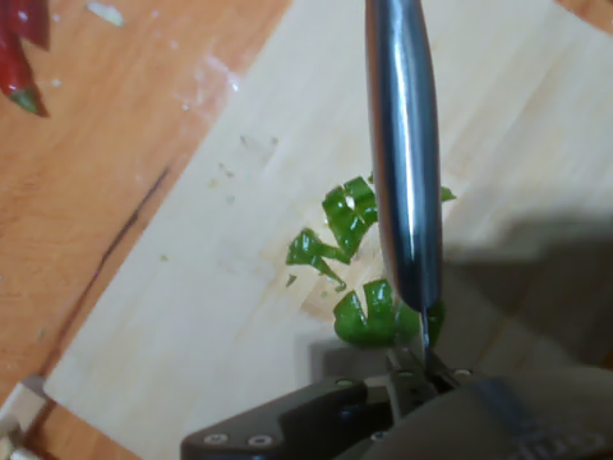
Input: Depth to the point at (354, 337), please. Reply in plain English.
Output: Its depth is about 12.2 in.
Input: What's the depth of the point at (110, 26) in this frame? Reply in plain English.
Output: It's 12.8 in away.
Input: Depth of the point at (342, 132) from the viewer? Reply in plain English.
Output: It's about 12.1 in away.
